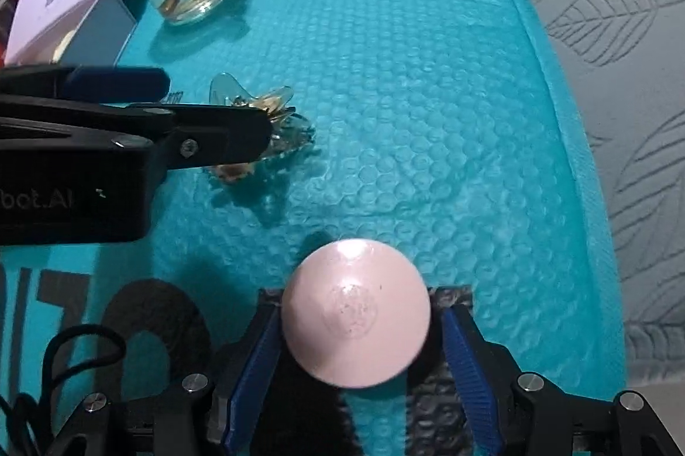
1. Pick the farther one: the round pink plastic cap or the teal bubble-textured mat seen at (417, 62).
the teal bubble-textured mat
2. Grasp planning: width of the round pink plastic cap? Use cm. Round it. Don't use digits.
five centimetres
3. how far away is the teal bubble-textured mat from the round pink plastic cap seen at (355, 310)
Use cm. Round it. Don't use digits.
thirteen centimetres
